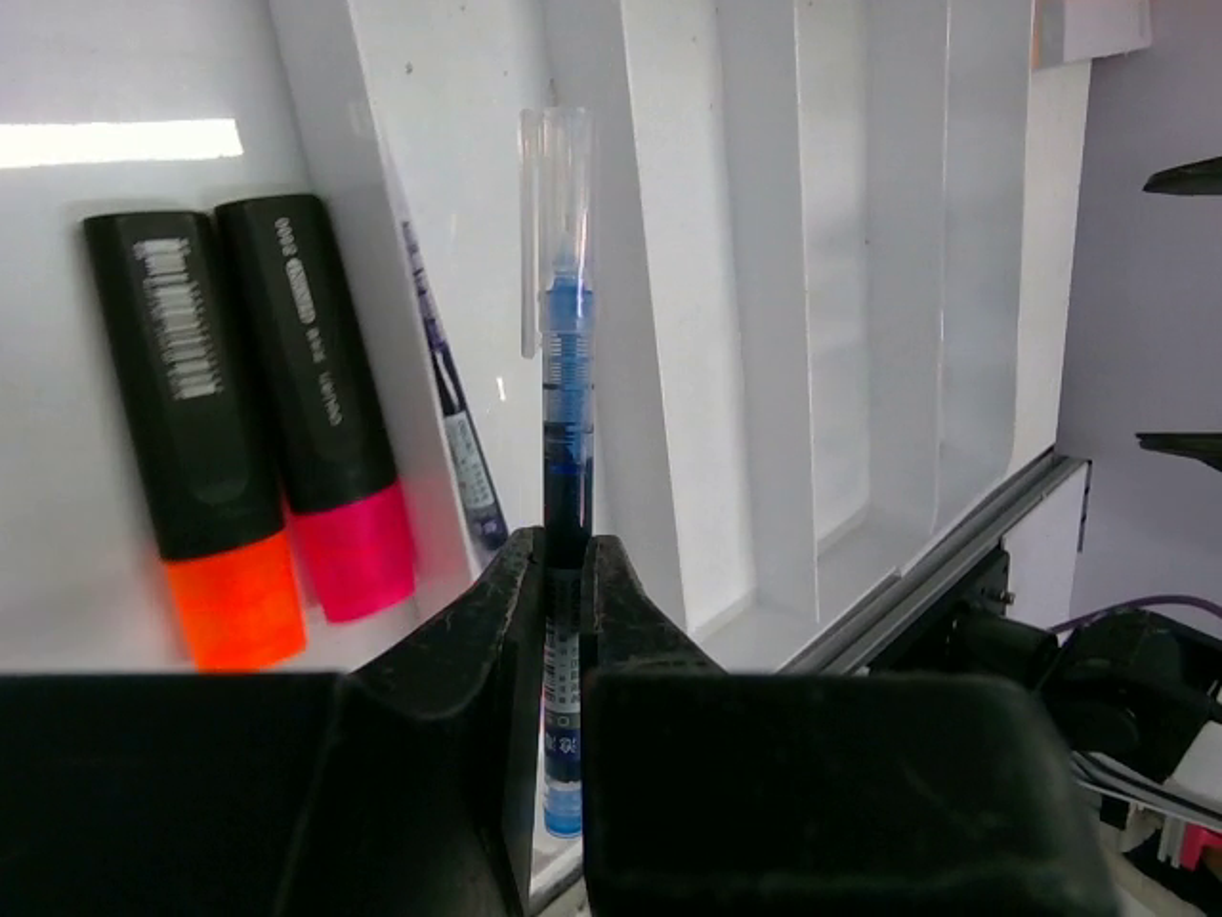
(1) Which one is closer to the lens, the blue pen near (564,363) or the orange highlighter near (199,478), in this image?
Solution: Between the blue pen near (564,363) and the orange highlighter near (199,478), the one that comes first in depth is the blue pen.
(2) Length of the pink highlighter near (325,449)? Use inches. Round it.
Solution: The maximum extent of the pink highlighter near (325,449) is roughly 4in.
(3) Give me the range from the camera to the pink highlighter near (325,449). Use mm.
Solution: The pink highlighter near (325,449) lies at roughly 178mm from the camera.
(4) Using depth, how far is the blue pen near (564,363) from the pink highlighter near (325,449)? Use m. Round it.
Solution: Measured point to point, the blue pen near (564,363) and the pink highlighter near (325,449) are 0.07m apart.
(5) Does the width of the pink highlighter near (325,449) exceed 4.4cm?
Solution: no
